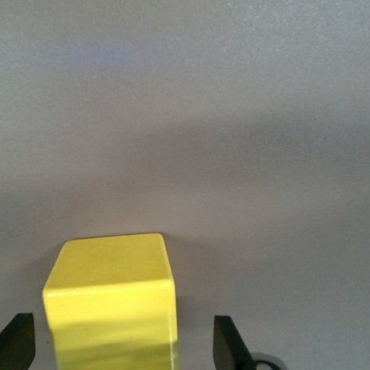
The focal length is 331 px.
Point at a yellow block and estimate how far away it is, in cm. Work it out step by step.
Location: (113, 311)
Opposite edges: (47, 319), (176, 306)
Size in the image = sqrt((176 - 47)**2 + (319 - 306)**2) = 130 px
Physical size ~ 5.1 cm
Distance from the camera = focal length * physical size / size in the image = 331 * 5.1 / 130 = 13.0 cm
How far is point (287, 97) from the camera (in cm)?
15.2
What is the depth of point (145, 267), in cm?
13.7
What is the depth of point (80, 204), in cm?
16.2
